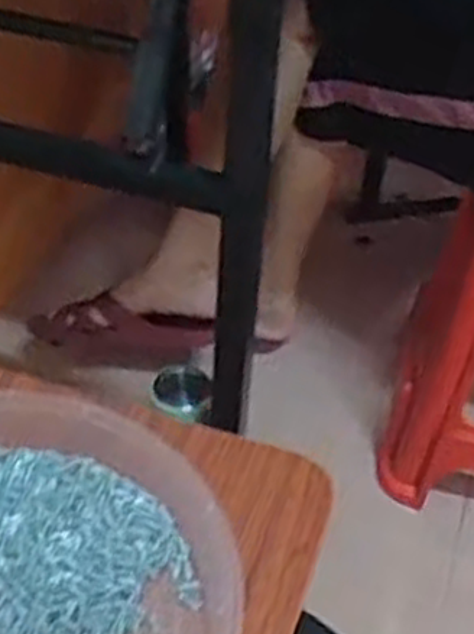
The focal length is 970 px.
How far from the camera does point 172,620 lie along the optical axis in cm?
44.3

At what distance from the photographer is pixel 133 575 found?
459 mm

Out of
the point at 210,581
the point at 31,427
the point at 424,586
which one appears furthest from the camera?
the point at 424,586

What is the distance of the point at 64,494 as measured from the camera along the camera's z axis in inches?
19.26

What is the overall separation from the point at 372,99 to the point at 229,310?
291 mm

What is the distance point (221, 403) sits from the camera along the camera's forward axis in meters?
0.946

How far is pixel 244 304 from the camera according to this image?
2.855ft

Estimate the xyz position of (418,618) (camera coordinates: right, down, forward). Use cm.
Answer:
(21.5, 35.8, 113.0)

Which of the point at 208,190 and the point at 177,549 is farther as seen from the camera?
the point at 208,190

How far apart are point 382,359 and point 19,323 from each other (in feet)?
1.703

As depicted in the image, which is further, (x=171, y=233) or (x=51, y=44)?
(x=171, y=233)

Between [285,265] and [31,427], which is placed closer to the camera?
[31,427]

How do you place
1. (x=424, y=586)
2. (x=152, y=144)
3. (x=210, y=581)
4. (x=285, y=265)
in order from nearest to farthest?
1. (x=210, y=581)
2. (x=152, y=144)
3. (x=424, y=586)
4. (x=285, y=265)

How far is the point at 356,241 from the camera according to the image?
5.124ft

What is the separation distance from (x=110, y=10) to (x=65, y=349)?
0.673m

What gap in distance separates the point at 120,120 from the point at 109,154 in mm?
28

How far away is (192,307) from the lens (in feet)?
4.002

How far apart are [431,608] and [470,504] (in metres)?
0.134

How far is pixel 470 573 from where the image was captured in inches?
44.93

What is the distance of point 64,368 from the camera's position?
53.51 inches

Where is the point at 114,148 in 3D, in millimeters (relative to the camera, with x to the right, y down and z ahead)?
(-100, -137, 801)

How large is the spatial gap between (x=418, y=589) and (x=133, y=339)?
47.5cm

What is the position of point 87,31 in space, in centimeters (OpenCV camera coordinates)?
(-11.7, -22.3, 77.2)
